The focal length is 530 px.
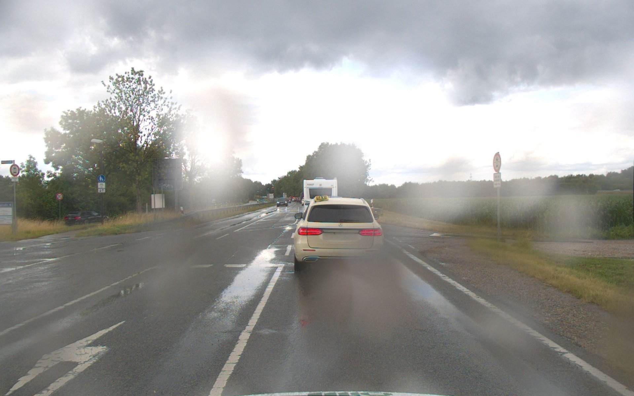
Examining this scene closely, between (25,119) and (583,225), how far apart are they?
27.9 meters

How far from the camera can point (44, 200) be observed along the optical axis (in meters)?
55.4

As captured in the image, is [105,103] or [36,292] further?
[105,103]

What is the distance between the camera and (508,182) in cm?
1648

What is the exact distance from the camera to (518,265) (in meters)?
12.8

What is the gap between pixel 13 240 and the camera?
998 inches

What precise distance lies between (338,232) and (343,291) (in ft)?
4.80

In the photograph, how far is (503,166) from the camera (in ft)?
54.8

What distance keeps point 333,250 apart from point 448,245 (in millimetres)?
8684

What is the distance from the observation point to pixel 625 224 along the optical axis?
26.0m

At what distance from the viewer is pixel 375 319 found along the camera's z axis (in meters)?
6.86

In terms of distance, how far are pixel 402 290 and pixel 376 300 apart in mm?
1102

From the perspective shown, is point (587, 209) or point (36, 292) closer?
point (36, 292)

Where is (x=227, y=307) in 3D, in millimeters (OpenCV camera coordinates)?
(-1353, 1533, 7591)

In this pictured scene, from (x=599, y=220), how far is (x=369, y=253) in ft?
68.7

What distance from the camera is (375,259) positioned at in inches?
393

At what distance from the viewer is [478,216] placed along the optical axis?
3428cm

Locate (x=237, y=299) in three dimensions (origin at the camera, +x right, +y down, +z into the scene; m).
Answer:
(-1.30, 1.52, 8.11)

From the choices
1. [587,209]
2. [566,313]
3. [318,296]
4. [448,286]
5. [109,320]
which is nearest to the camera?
[109,320]

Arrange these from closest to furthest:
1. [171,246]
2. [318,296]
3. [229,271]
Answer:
[318,296], [229,271], [171,246]

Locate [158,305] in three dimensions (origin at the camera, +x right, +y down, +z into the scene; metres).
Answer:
(-2.39, 1.54, 7.79)

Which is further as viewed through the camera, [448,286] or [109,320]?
[448,286]

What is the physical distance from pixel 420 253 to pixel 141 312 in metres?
8.89
